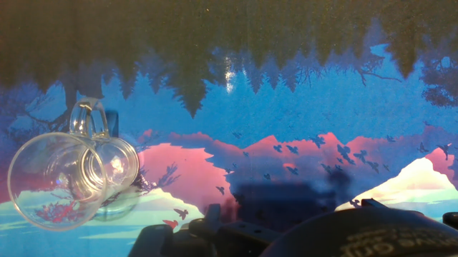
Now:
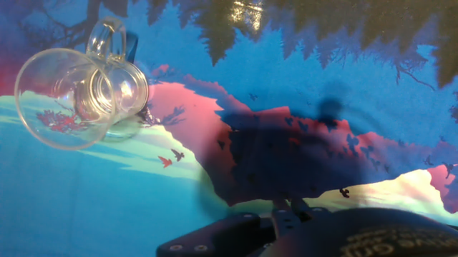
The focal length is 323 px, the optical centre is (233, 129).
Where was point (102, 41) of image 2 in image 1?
[82, 121]
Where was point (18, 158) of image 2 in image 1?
out of view
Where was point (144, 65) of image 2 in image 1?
[128, 135]
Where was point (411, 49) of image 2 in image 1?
[365, 52]
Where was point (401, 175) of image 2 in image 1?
[403, 169]
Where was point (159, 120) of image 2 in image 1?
[155, 183]
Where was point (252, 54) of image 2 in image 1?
[225, 97]
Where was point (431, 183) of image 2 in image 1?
[434, 169]
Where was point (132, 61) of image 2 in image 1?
[116, 136]
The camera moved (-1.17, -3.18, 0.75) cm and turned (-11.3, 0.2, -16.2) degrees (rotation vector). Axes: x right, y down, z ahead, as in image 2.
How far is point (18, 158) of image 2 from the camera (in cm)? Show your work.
In image 1: out of view, so can't triangulate
Depth by eye ~ 44.0 cm
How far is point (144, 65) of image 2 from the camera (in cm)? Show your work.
In image 1: (128, 135)
Lens distortion: small
Corrected for the turn = (128, 135) rotated by (11.3, -0.2, 16.2) degrees = (136, 41)
Parallax in y = 41 - 65 = -24 px
Pixels from centre = 41 - 129 = -88 px
Depth = (focal length * move down - pixels from centre * move ahead) / parallax = (323 * (-3.18) - (-88) * 0.75) / (-24) = (-1027.14 - (-66)) / (-24) = -961.14 / (-24) = 40.0 cm
